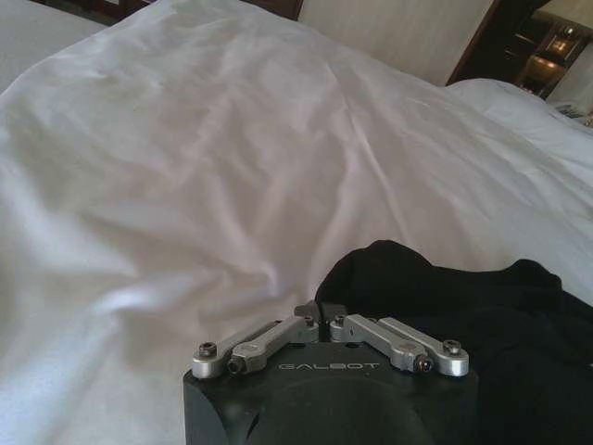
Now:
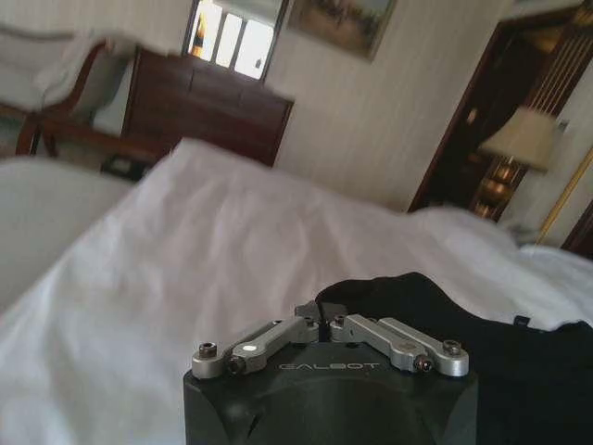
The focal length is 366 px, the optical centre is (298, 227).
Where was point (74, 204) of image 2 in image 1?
[64, 45]
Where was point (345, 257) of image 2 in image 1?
[378, 100]
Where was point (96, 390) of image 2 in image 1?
[73, 157]
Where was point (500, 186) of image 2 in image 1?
[551, 64]
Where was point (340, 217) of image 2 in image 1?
[371, 69]
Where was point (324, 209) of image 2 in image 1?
[353, 60]
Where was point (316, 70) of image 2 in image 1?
out of view
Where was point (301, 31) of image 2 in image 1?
out of view
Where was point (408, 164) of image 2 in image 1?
[443, 45]
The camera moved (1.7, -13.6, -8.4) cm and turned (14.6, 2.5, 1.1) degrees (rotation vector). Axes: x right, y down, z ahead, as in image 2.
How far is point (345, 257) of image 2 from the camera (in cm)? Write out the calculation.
Match in image 1: (378, 100)
Lens distortion: small
With the camera's turn undone = (378, 100) rotated by (-14.6, -2.5, -1.1) degrees = (356, 197)
Shift in y = 197 - 257 = -60 px
Pixels from centre = 197 - 227 = -30 px
Depth = (focal length * move down - pixels from centre * move ahead) / shift = (366 * (-13.6) - (-30) * (-8.4)) / (-60) = (-4977.6 - 252) / (-60) = -5229.6 / (-60) = 87.2 cm
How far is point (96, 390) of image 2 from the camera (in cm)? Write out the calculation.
Match in image 1: (73, 157)
Lens distortion: small
With the camera's turn undone = (73, 157) rotated by (-14.6, -2.5, -1.1) degrees = (53, 255)
Shift in y = 255 - 390 = -135 px
Pixels from centre = 255 - 227 = 28 px
Depth = (focal length * move down - pixels from centre * move ahead) / shift = (366 * (-13.6) - 28 * (-8.4)) / (-135) = (-4977.6 - (-235.2)) / (-135) = -4742.4 / (-135) = 35.1 cm
